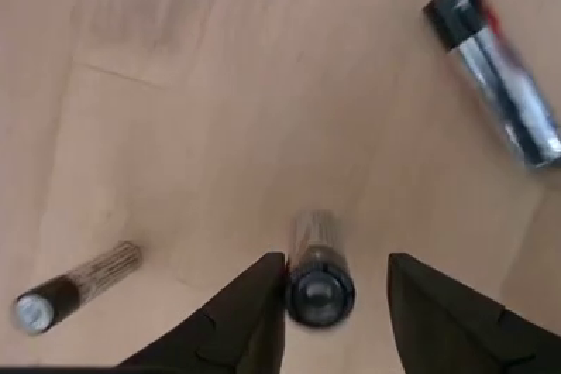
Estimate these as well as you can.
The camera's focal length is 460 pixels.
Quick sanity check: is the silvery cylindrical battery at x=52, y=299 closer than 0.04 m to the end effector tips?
no
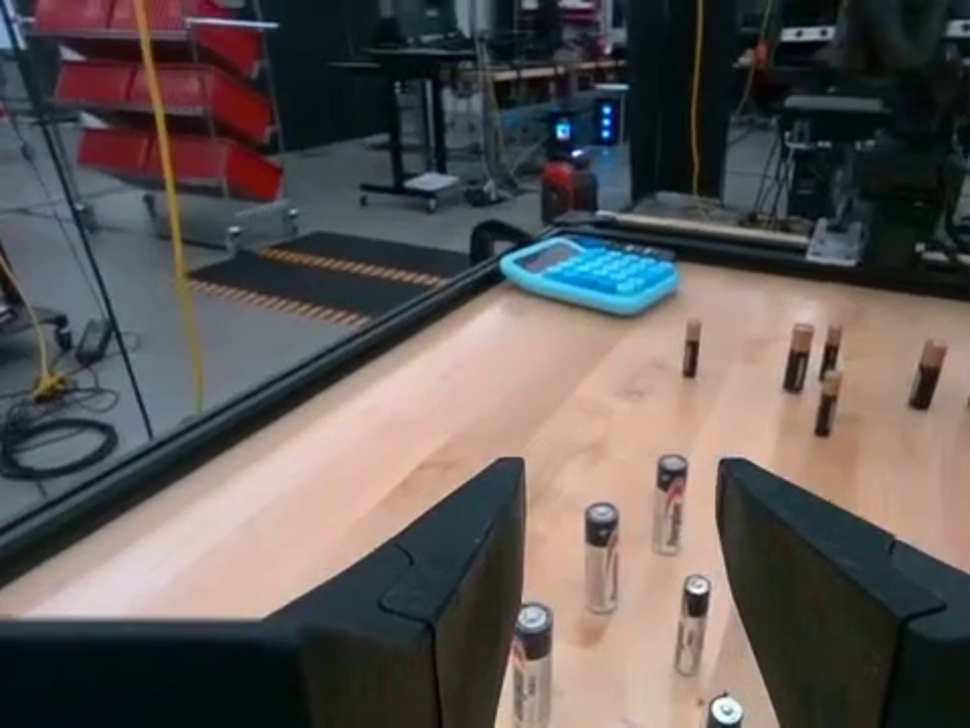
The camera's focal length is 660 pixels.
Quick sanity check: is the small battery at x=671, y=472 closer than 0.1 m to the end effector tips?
no
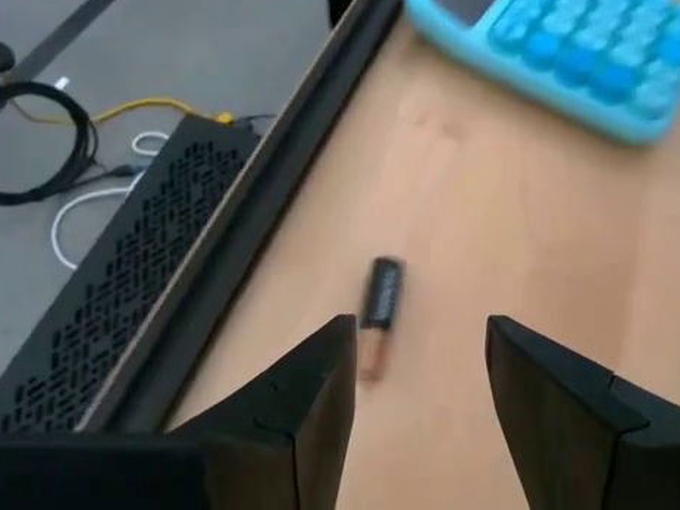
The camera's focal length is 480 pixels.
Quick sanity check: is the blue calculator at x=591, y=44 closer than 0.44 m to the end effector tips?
yes
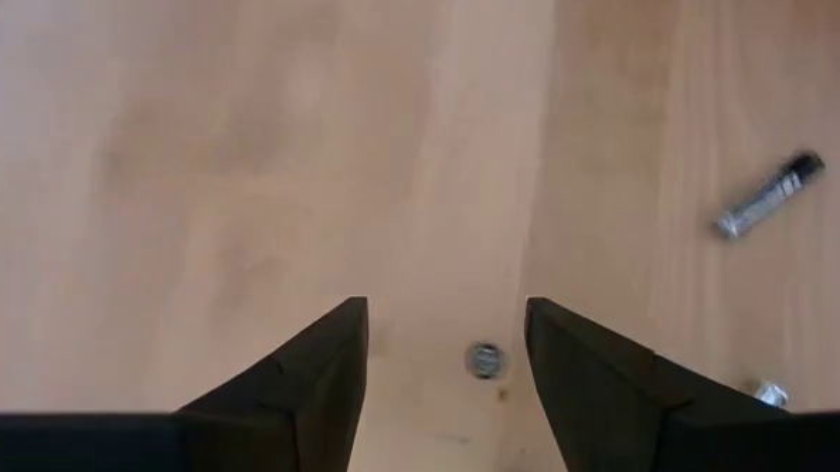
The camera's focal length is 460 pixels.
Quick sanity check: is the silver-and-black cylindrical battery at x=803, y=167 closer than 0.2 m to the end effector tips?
yes
